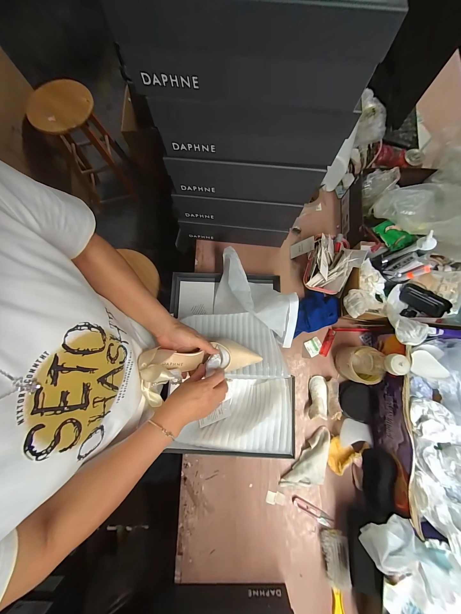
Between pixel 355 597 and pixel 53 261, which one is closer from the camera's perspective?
pixel 53 261

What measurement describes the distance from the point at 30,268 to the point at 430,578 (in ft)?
2.49

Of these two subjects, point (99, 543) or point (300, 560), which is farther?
point (99, 543)

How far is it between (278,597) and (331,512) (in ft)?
0.66

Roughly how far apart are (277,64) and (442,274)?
0.64m

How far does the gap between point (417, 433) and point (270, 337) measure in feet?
1.12

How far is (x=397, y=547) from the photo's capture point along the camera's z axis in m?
0.41

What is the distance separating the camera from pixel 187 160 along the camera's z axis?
16.02 inches

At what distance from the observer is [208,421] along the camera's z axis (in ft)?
1.80

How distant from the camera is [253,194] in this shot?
1.543ft

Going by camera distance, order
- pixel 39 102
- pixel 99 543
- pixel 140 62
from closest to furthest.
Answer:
pixel 140 62 < pixel 99 543 < pixel 39 102

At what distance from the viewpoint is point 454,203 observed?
51.3cm

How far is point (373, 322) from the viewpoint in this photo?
23.10 inches

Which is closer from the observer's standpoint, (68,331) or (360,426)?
(68,331)

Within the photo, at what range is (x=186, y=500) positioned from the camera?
0.55 meters

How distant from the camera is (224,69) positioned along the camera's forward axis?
10.39 inches

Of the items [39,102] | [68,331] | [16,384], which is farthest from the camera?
[39,102]

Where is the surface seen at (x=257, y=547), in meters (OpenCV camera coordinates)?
(0.064, 0.571, 0.529)

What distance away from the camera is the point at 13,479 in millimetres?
187

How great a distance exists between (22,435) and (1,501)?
0.05 meters

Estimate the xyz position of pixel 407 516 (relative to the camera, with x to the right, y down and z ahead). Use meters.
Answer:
(0.343, 0.406, 0.431)

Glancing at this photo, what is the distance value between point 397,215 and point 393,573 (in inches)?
28.57

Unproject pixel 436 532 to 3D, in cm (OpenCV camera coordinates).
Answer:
(38.4, 42.0, 41.4)
